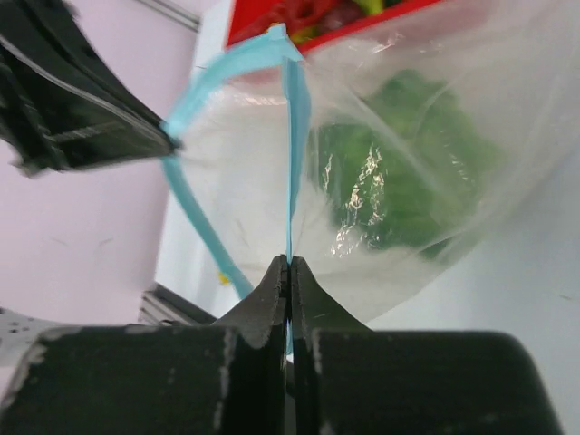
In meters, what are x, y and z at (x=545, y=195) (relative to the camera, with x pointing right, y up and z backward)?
(0.209, 0.018, -0.298)

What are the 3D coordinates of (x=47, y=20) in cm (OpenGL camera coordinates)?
(-13.9, 11.0, -19.9)

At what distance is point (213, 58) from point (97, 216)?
0.45 metres

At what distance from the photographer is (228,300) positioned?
629mm

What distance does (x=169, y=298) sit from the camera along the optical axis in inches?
32.10

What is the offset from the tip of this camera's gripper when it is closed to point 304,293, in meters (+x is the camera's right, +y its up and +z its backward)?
(0.003, -0.005, 0.049)

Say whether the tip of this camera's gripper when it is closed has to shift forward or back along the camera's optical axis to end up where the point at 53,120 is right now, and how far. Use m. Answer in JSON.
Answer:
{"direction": "forward", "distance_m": 0.067}

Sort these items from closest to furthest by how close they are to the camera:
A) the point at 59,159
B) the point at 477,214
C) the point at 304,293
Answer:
the point at 304,293 → the point at 59,159 → the point at 477,214

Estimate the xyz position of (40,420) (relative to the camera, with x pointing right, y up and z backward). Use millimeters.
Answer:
(-22, -18, -30)

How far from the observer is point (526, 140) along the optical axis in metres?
0.32

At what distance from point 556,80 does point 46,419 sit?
0.39 meters

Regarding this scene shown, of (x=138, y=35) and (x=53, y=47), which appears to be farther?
(x=138, y=35)

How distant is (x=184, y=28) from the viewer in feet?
2.98

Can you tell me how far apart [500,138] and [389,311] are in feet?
0.67

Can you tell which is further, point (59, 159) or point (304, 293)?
point (59, 159)

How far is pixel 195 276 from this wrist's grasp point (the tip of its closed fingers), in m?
0.63

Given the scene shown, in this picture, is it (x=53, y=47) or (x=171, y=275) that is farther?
(x=171, y=275)

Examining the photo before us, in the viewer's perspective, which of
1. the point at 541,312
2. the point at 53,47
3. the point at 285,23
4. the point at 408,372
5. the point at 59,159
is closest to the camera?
the point at 408,372

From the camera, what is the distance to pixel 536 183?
11.93 inches

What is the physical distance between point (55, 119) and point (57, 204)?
66.4 centimetres

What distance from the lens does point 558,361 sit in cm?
27.4

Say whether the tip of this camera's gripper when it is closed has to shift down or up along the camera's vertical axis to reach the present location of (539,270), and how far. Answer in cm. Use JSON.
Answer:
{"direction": "down", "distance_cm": 2.8}

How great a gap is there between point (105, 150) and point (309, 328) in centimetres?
20.9

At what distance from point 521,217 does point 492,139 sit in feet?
0.27

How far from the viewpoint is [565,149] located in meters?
0.29

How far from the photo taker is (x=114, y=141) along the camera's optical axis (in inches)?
8.80

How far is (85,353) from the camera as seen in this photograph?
1.33 inches
